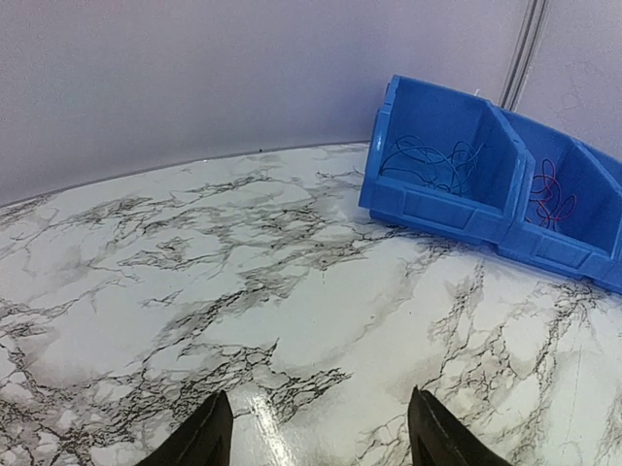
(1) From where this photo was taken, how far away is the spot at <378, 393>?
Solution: Approx. 20 cm
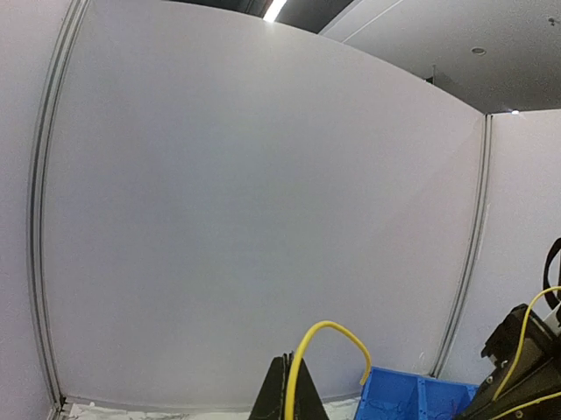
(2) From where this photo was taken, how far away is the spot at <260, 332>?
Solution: Approx. 65 cm
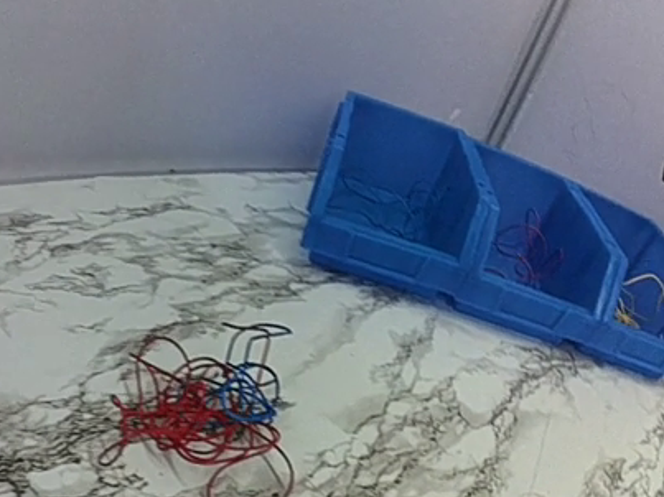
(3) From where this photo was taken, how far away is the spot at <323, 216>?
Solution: Approx. 49 cm
